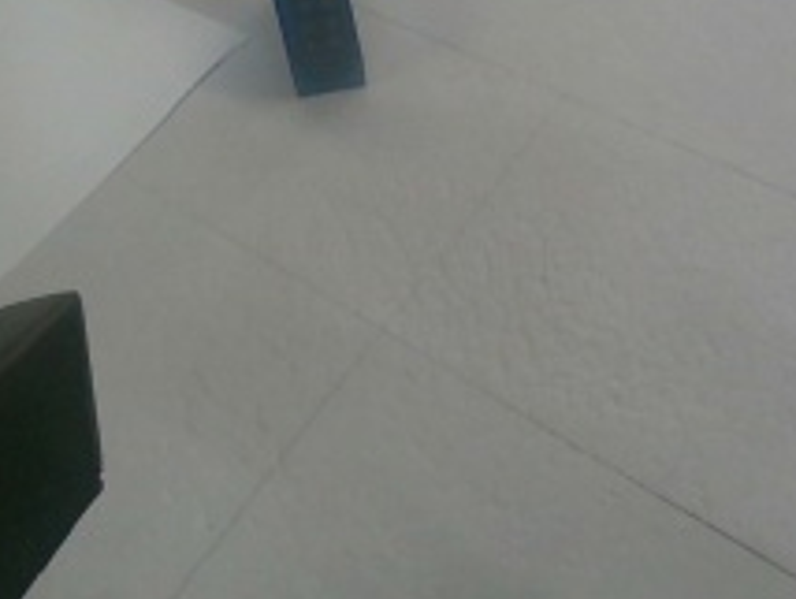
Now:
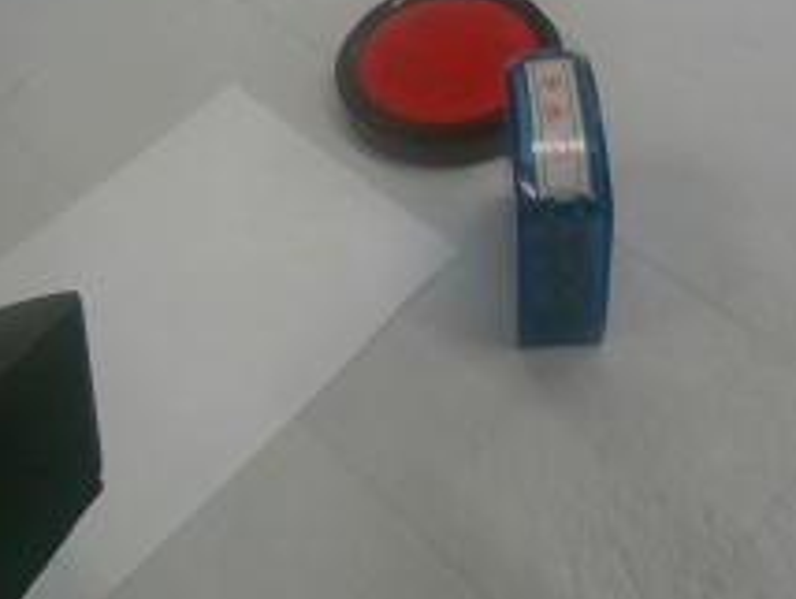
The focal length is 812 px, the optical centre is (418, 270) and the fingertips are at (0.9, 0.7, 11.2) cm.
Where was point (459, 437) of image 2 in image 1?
[253, 166]
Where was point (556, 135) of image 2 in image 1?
out of view
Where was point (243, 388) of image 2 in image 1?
[64, 159]
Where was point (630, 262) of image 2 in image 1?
[385, 27]
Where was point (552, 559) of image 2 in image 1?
[331, 234]
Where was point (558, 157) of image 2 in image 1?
out of view
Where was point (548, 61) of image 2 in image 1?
out of view
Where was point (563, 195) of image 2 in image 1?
out of view
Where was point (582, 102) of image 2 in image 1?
out of view
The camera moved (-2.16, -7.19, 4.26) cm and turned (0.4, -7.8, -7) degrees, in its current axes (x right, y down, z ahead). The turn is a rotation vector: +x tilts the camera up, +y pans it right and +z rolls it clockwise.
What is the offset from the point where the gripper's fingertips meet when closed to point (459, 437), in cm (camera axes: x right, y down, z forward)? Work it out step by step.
In image 1: (253, 166)
Lens distortion: small
Corrected for the turn = (253, 166) rotated by (-0.4, 7.8, 7) degrees = (379, 161)
Shift in y = 161 - 437 = -276 px
Pixels from centre = 161 - 270 = -109 px
Depth = (focal length * move down - pixels from centre * move ahead) / shift = (812 * (-7.19) - (-109) * 4.26) / (-276) = (-5838.28 - (-464.34)) / (-276) = -5373.94 / (-276) = 19.5 cm
Right of the camera = (x - centre x) * depth / focal length = (459 - 418) * 19.5 / 812 = 1.0 cm
Down from the camera = (y - centre y) * depth / focal length = (437 - 270) * 19.5 / 812 = 4.0 cm
Offset = (right, down, depth) - fingertips = (1.0, 4.0, 19.5) - (0.9, 0.7, 11.2) = (0.1, 3.3, 8.3) cm
Between the fingers? no
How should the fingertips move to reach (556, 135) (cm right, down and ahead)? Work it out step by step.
In image 1: out of view, so can't triangulate
Estimated depth ~ 16.6 cm
Right of the camera = (x - centre x) * depth / focal length = (556 - 418) * 16.6 / 812 = 2.8 cm
Down from the camera = (y - centre y) * depth / focal length = (135 - 270) * 16.6 / 812 = -2.8 cm
Offset = (right, down, depth) - fingertips = (2.8, -2.8, 16.6) - (0.9, 0.7, 11.2) = (1.9, -3.5, 5.4) cm
Between the fingers? no
